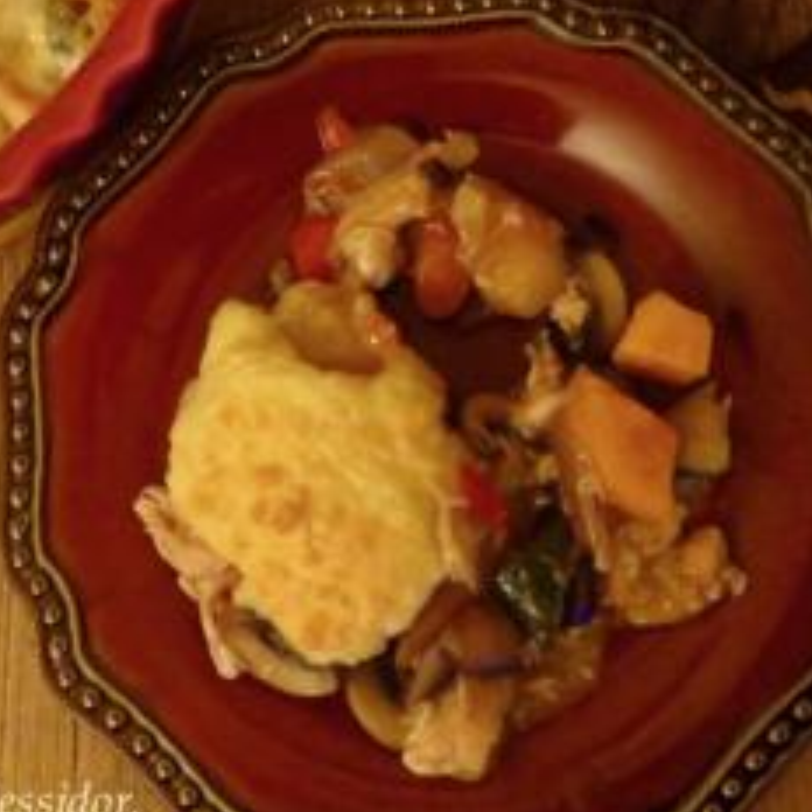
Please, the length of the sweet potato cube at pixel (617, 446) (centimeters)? 4.0 centimetres
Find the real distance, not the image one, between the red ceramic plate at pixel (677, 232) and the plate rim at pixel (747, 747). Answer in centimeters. 12.9 centimetres
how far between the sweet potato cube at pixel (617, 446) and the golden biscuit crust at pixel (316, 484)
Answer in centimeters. 7.1 centimetres
